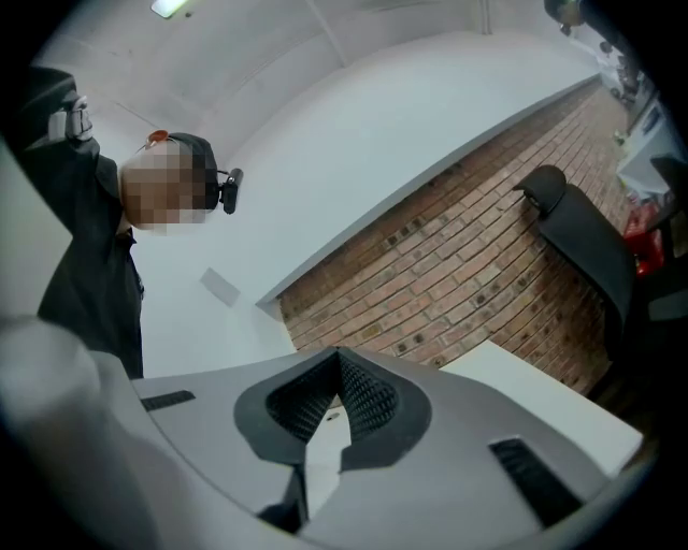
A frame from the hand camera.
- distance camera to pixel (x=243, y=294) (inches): 30.6
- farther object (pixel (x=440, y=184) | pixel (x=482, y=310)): pixel (x=440, y=184)
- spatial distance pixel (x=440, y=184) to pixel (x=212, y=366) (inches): 50.7
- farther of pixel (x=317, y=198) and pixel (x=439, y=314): pixel (x=317, y=198)
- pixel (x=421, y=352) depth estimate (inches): 22.0
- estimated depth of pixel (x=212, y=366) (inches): 20.3
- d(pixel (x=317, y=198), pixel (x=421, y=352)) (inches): 31.4
